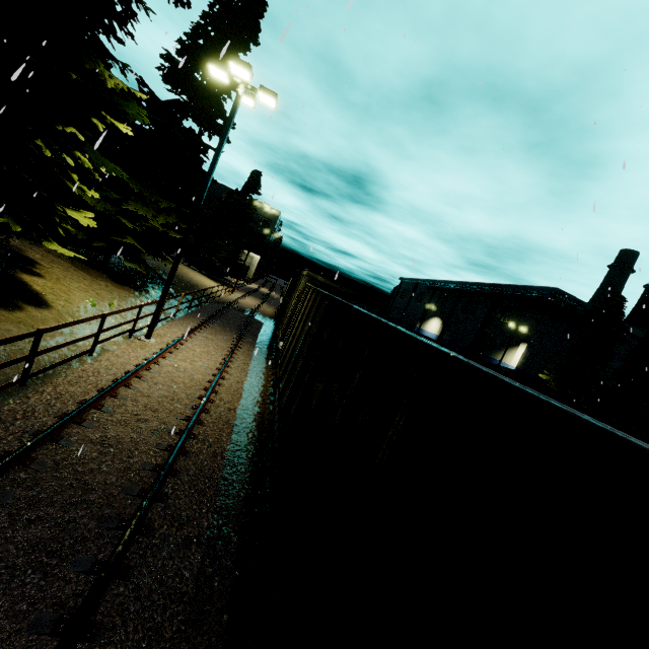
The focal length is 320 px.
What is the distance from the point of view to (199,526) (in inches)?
214

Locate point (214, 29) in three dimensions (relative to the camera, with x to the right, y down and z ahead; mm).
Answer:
(-5420, -14511, 15984)

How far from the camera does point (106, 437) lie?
21.1ft

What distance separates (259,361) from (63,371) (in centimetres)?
821

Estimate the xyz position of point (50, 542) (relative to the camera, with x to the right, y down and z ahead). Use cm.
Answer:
(-354, 281, 419)

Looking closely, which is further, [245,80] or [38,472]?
[245,80]

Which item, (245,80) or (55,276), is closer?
(245,80)

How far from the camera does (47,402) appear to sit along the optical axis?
674cm

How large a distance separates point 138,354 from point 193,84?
14.0 meters

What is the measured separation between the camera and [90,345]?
995cm

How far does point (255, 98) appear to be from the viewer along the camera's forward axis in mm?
12109

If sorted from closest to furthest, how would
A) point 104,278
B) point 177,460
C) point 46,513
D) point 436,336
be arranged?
point 46,513 < point 177,460 < point 104,278 < point 436,336

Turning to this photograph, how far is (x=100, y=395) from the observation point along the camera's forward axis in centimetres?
738

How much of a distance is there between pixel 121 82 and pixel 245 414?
10.9 meters

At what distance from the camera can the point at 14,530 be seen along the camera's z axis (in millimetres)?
4141

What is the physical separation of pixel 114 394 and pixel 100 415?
867 mm

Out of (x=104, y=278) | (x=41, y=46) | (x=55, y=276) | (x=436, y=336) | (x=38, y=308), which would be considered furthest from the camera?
(x=436, y=336)

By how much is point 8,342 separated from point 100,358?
142 inches

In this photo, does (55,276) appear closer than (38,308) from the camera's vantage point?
No

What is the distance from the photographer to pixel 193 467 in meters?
6.61

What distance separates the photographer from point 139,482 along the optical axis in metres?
5.69

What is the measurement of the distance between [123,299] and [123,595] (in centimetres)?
1348

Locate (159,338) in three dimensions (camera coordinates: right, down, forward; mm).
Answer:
(-6598, 548, 12992)
